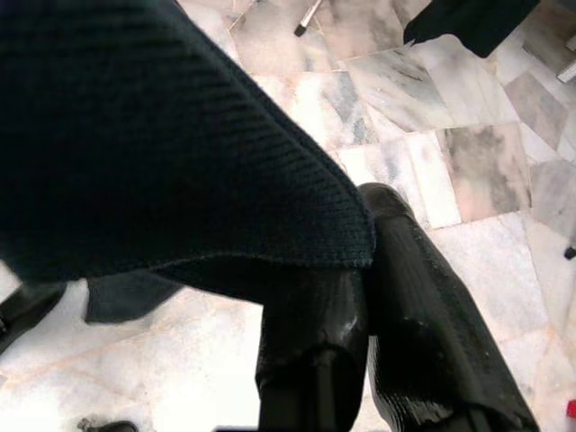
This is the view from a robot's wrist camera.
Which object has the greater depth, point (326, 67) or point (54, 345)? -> point (326, 67)
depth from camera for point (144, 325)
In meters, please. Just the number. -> 0.698
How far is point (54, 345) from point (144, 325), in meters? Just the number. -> 0.151
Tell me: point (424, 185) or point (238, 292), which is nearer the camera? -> point (238, 292)
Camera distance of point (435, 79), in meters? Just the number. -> 1.208
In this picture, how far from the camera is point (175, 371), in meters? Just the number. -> 0.688
